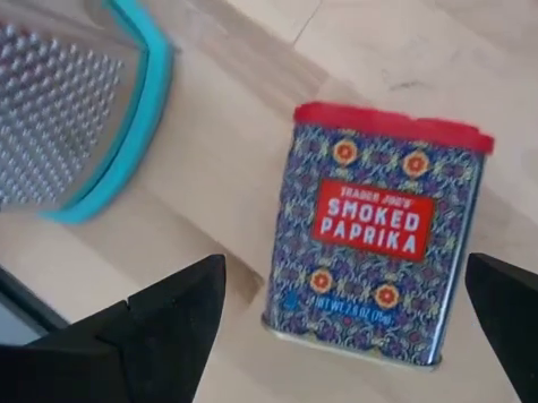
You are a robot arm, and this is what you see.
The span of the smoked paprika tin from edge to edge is 58 millimeters.
